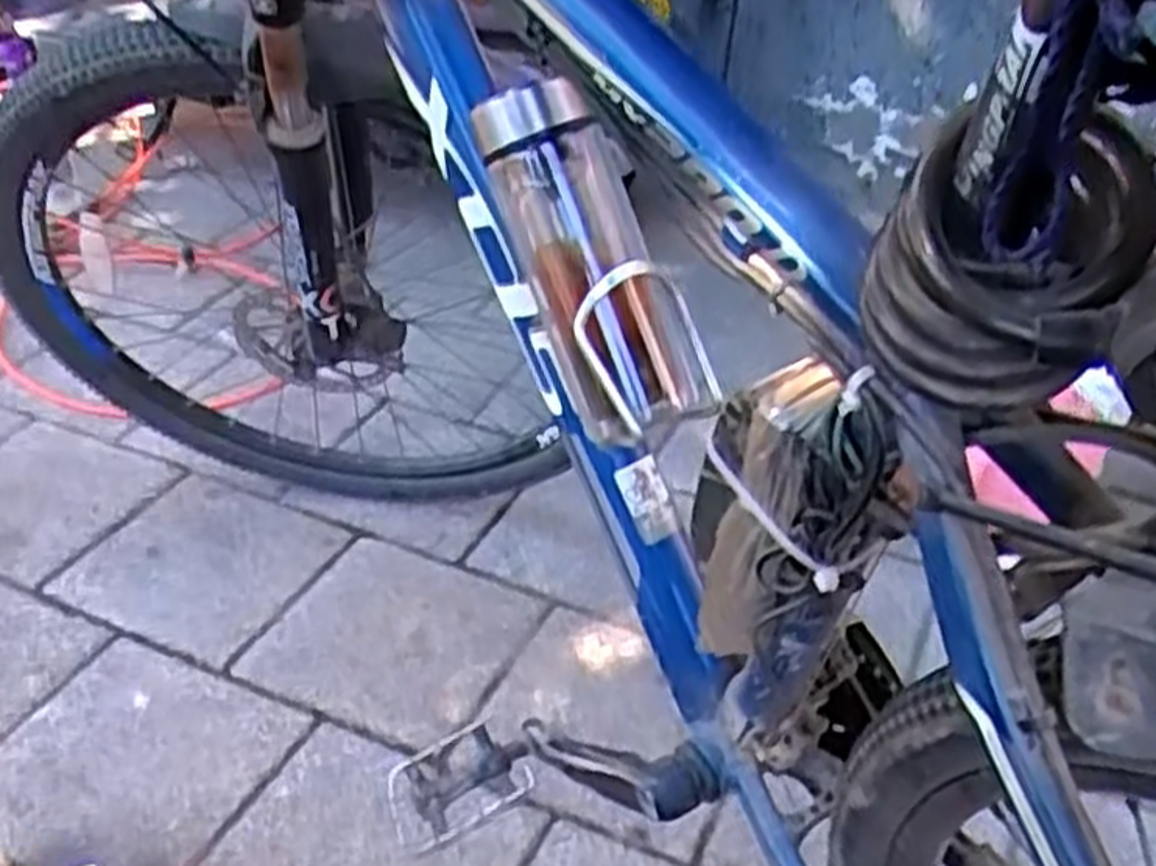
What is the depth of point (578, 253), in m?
0.62
